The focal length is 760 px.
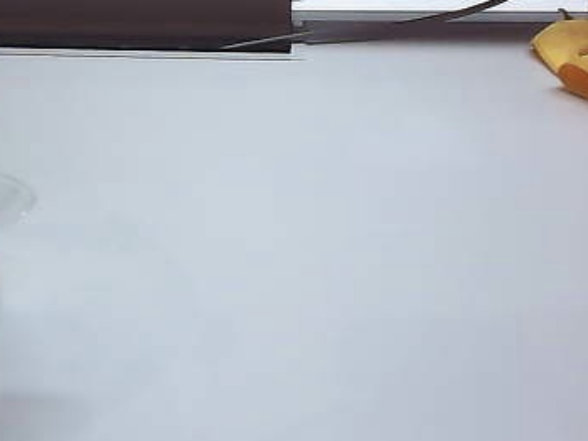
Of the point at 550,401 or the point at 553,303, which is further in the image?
the point at 553,303

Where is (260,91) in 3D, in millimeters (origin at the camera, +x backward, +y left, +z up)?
(-622, 27, 105)

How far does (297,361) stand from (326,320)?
0.033 metres

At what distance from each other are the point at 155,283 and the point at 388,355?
123 millimetres

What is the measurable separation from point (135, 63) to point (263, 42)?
0.127m

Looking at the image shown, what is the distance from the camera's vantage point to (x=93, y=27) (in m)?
0.762

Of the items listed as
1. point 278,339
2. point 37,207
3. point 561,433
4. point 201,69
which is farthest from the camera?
point 201,69

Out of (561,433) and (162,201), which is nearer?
(561,433)

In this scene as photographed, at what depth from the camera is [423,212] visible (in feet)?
1.522

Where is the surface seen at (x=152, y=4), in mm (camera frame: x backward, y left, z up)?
(-766, 144, 221)

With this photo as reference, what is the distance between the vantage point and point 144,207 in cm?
45.8

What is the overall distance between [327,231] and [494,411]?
15.0 centimetres

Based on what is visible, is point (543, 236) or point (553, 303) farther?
point (543, 236)

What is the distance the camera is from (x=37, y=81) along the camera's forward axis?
0.629 metres

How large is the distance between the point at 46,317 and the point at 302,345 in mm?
125

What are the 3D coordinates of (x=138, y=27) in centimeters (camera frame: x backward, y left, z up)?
(-76.5, 15.8, 19.7)

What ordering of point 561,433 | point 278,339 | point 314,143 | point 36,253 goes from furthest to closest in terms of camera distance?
point 314,143, point 36,253, point 278,339, point 561,433

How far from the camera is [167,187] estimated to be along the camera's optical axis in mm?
480

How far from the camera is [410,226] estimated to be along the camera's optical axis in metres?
0.450

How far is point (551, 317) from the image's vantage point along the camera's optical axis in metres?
0.383

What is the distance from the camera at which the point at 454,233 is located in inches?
17.56

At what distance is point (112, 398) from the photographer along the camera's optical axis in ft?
1.053

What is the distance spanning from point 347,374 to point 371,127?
0.877 feet
